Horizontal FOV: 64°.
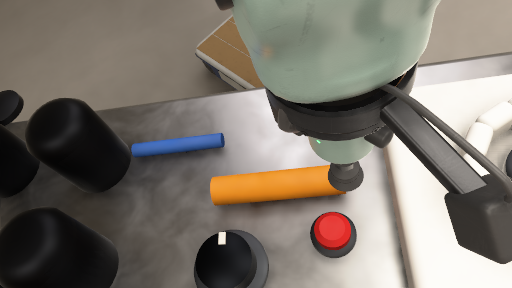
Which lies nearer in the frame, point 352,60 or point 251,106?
point 352,60

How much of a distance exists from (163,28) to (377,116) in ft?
6.58

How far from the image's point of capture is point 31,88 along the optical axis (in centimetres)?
201.4

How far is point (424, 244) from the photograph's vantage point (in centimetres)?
39.0

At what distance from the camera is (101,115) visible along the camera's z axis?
64.3cm

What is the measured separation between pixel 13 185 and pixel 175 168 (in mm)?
241

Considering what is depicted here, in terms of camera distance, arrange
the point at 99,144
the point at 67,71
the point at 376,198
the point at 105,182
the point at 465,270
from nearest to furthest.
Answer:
the point at 465,270 < the point at 376,198 < the point at 99,144 < the point at 105,182 < the point at 67,71

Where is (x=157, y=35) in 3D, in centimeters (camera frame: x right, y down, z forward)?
(-48.6, -53.5, 201.0)

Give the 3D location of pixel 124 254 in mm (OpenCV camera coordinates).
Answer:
(-166, 139, 513)

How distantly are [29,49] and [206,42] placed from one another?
111.2 centimetres

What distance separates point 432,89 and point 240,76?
114.4 cm

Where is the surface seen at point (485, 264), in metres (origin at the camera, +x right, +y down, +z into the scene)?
(0.209, 0.109, 0.370)

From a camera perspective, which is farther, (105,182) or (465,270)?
(105,182)

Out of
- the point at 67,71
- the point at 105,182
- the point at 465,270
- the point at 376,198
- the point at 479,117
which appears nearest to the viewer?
the point at 465,270

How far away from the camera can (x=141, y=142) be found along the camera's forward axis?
598 millimetres

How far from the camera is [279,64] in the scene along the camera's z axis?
5.70 inches

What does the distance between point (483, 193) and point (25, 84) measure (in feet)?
7.49

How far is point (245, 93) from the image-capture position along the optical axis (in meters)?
0.60

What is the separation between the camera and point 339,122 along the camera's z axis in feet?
0.55

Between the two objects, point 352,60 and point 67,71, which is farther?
point 67,71

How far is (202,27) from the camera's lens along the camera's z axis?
1968 mm

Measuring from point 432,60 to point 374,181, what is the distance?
127.7 cm

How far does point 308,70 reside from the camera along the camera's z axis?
14.4 cm
